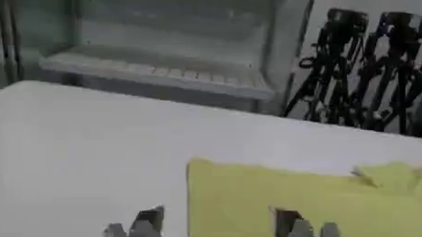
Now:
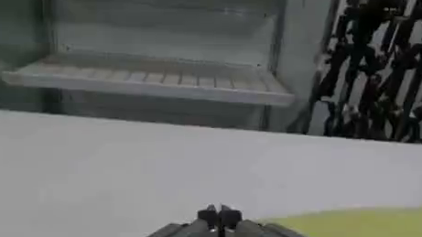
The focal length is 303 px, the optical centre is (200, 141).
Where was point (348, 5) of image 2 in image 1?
[328, 20]
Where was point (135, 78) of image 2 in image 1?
[145, 69]
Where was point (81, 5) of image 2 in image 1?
[103, 5]
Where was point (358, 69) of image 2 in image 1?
[331, 73]
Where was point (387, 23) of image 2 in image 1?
[353, 37]
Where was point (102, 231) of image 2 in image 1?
[132, 149]
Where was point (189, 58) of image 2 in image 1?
[192, 56]
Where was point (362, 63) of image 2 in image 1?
[336, 69]
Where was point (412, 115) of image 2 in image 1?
[377, 116]
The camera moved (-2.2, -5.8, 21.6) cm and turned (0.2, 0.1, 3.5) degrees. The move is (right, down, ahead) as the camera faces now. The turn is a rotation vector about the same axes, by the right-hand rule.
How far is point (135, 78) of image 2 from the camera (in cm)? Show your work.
In image 1: (145, 69)
Lens distortion: small
Corrected for the turn = (145, 69) rotated by (-0.2, -0.1, -3.5) degrees = (140, 74)
Shift in x = 140 − 135 = 5 px, too small to triangulate
Depth by eye ≈ 96.9 cm
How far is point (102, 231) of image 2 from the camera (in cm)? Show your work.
In image 1: (132, 149)
Lens distortion: small
Corrected for the turn = (132, 149) rotated by (-0.2, -0.1, -3.5) degrees = (132, 154)
Shift in y = 154 − 231 = -77 px
Pixels from centre = 154 − 141 = 13 px
Depth = (focal length × move down − pixels from centre × move ahead) ÷ shift = (303 × (-5.8) − 13 × 21.6) ÷ (-77) = (-1757.4 − 280.8) ÷ (-77) = -2038.2 ÷ (-77) = 26.5 cm
